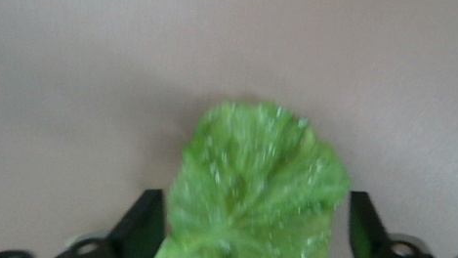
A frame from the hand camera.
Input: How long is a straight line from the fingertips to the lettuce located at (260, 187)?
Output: around 0.070 m
